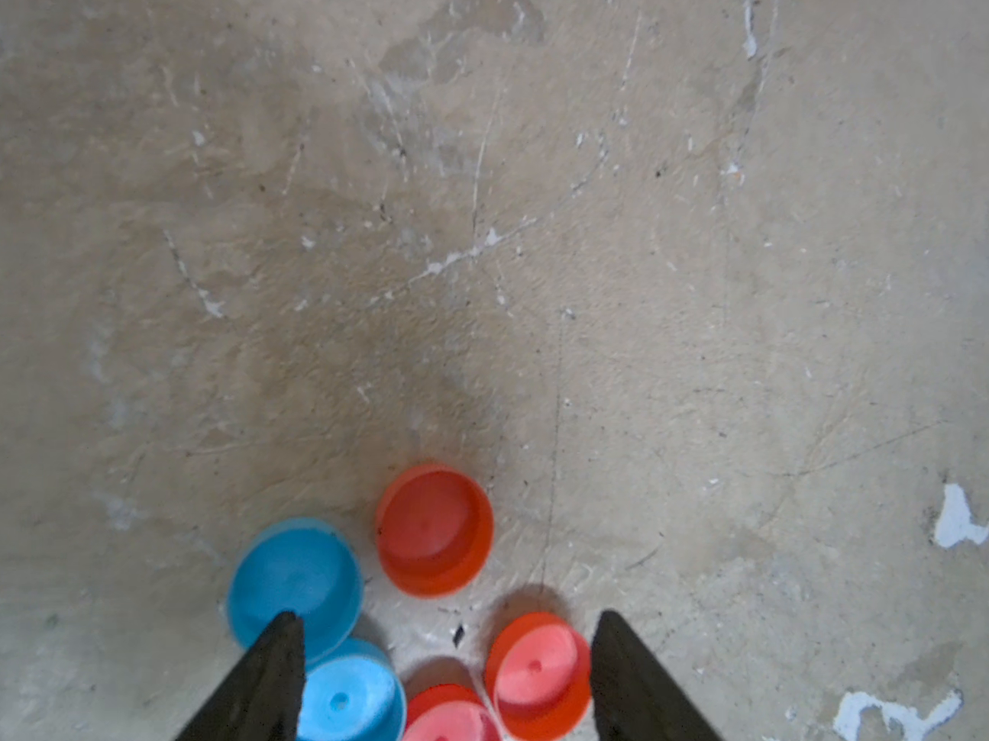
<question>How deep is the small round blue plastic cap at column 298, row 571 relative to the fingertips, in the gripper's pointing direction?</question>
<answer>Approximately 0.012 m.</answer>
<question>Left/right offset of the small round blue plastic cap at column 298, row 571 with respect to the end effector?</question>
<answer>Roughly 0.031 m to the left.</answer>
<question>In the wrist image, what vertical offset does the small round blue plastic cap at column 298, row 571 have from the end effector's pointing axis?</question>
<answer>Around 0.003 m up, I think.</answer>
